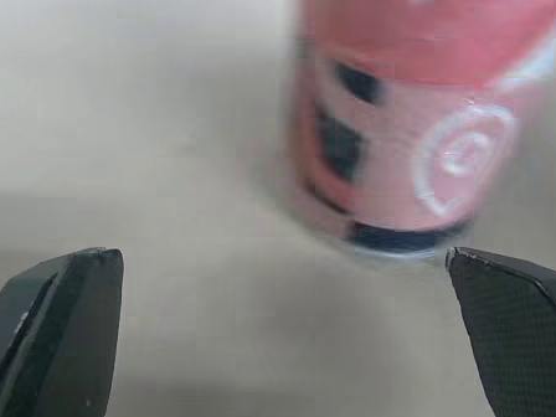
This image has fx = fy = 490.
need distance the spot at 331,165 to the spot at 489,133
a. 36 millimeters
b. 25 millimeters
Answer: a
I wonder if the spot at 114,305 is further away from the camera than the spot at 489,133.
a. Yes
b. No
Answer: b
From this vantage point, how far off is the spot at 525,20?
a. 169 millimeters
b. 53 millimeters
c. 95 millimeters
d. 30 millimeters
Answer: c
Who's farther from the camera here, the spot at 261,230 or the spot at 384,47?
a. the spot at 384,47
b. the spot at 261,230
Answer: b
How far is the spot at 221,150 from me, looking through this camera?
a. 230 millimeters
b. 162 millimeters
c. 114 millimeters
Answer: b
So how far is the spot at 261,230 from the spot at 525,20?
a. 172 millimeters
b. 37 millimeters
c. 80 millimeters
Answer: c
